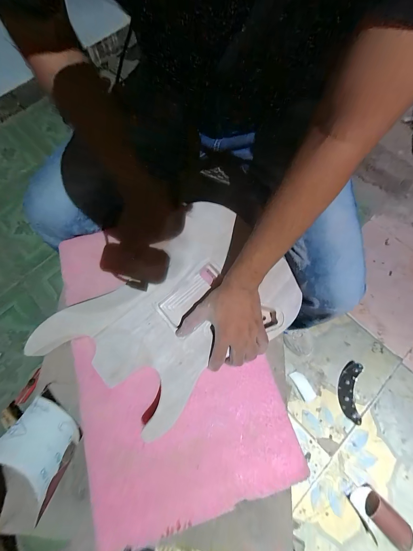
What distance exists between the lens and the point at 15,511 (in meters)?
0.362

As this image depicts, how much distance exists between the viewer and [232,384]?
408mm

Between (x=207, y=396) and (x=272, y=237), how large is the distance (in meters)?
0.291

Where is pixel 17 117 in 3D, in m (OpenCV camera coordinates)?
(-0.920, -0.772, 1.133)

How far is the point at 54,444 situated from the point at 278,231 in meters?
0.481

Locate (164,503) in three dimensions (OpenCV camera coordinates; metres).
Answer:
(-0.063, 0.344, 0.351)

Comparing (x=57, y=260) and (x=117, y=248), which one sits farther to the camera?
(x=57, y=260)

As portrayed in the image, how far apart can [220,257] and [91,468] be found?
0.401 m

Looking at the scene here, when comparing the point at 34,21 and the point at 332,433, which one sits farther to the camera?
the point at 332,433

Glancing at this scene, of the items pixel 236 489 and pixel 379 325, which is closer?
pixel 236 489

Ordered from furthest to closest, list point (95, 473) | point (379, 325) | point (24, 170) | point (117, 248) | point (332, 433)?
point (24, 170) > point (379, 325) > point (332, 433) > point (117, 248) > point (95, 473)

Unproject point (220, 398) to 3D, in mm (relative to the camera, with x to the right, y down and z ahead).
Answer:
(23, 214, 403)

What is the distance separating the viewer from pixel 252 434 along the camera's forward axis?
387 millimetres

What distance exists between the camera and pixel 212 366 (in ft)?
1.236

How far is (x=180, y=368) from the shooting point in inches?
14.82

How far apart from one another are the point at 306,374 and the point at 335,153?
0.756 metres

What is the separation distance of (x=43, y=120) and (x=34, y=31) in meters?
1.127

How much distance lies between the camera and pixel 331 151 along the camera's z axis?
0.233 meters

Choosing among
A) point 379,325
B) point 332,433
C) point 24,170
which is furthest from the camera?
point 24,170

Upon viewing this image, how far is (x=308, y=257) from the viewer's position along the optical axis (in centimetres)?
38.7

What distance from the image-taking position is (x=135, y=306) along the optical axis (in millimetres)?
406

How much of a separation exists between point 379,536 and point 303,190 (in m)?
0.962

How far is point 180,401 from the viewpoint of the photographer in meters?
0.358
